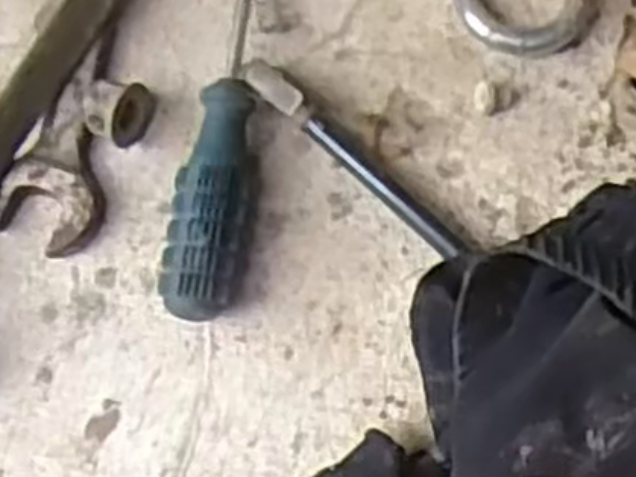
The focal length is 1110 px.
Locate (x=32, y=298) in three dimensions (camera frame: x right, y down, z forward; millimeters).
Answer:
(-116, 25, 464)

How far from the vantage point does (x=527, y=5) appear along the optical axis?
1.604 ft

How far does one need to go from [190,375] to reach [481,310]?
5.06 inches

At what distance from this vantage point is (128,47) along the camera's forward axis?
0.492 m

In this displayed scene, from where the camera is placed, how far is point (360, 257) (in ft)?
1.507

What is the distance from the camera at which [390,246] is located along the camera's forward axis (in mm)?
460

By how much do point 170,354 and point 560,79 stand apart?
0.202 m

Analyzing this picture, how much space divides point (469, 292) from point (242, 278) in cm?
10.8

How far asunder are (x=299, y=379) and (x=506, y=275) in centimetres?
9.6

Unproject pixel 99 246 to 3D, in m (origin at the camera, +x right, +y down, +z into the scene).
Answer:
(-0.089, 0.004, 0.467)

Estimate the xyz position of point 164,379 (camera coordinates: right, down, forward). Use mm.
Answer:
(-62, 57, 454)

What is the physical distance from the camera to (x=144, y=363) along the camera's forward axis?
455 mm

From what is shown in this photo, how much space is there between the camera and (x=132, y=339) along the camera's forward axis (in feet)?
1.504

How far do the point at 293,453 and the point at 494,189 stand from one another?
137 millimetres

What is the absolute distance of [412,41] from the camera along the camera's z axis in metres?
0.487

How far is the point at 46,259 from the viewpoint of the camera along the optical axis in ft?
1.521

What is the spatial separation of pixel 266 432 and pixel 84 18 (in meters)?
0.185

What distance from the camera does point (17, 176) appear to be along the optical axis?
46.8 centimetres
